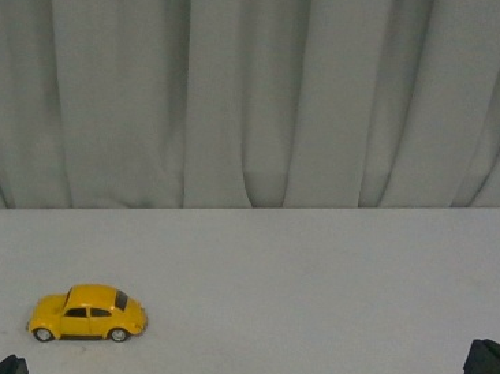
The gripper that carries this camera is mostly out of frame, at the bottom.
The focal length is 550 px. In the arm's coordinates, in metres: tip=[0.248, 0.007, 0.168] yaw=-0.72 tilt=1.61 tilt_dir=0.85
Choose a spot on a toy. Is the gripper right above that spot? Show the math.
Toy: pixel (93, 311)
Where the gripper would land: below the image
Error right in the image ≈ -0.084 m
Error up in the image ≈ 0.296 m
Image right, in the arm's axes = (cos(yaw), sin(yaw)) = (cos(-0.72), sin(-0.72)) = (0.752, -0.659)
Image up, in the arm's axes = (-sin(yaw), cos(yaw)) = (0.659, 0.752)
Move = error right · image right + error up · image up = -0.084 · (0.752, -0.659) + 0.296 · (0.659, 0.752) = (0.132, 0.278) m
Target = tip + move = (0.248, 0.007) + (0.132, 0.278) = (0.380, 0.285) m
Distance to move = √(0.132² + 0.278²) = 0.308 m
Lined up (within 0.02 m)? 0.308 ≥ 0.02, so no
